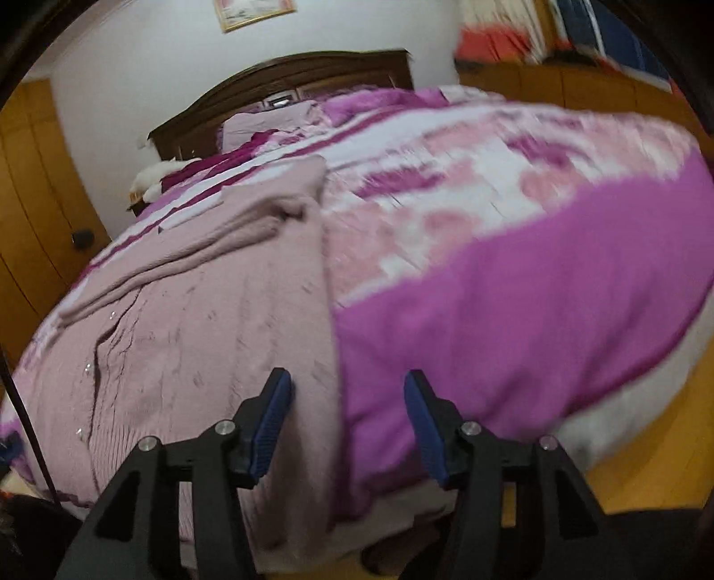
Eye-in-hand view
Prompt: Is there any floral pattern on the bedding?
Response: Yes, part of the bedding has a pink and purple floral pattern.

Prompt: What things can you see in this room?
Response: A bed with bedding, a pillow, a pale pink knitted garment, a framed picture, wooden furniture and gripper fingers.

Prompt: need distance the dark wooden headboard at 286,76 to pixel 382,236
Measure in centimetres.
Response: 207.2 centimeters

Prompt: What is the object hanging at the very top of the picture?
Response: It is a framed picture on the wall.

